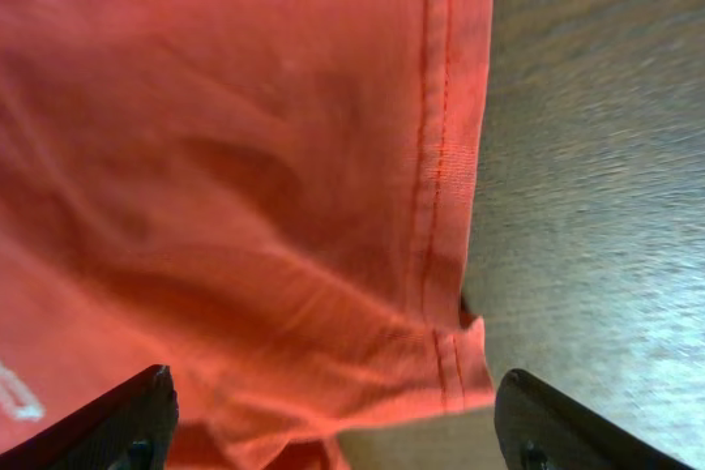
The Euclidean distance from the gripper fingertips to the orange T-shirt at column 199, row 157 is 0.075 m.
